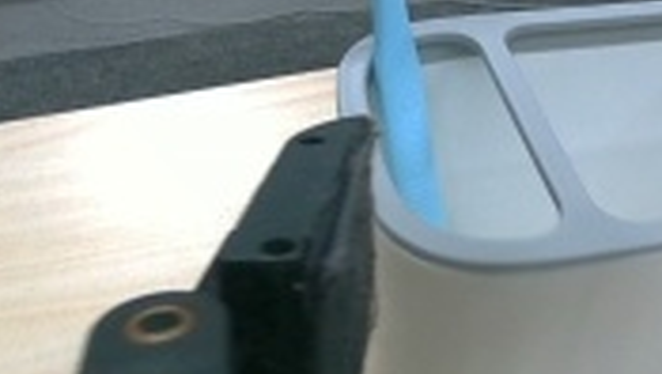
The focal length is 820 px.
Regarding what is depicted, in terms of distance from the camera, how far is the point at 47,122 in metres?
0.350

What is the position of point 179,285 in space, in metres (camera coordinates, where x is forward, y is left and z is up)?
(0.285, 0.048, -0.032)

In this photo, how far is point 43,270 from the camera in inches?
11.52

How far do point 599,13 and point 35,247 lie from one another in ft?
0.676

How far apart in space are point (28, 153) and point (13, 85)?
3.986ft

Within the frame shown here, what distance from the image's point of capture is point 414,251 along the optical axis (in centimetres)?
13.8

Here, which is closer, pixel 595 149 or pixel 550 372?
pixel 550 372

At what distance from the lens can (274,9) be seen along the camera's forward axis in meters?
1.649

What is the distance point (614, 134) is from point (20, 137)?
23.7cm

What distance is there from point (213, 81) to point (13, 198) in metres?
1.169

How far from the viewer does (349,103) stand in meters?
0.170

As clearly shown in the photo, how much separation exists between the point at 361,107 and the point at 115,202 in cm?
16.9

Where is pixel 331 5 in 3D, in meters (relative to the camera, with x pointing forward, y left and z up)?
(1.654, -0.003, 0.366)

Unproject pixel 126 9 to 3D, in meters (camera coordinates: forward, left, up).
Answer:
(1.656, 0.387, 0.347)

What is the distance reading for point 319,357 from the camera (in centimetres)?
7.5

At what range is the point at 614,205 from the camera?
8.62 inches

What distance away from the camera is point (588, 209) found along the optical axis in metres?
0.141

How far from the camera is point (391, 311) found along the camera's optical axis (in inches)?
6.12

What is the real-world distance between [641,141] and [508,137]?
1.84 inches
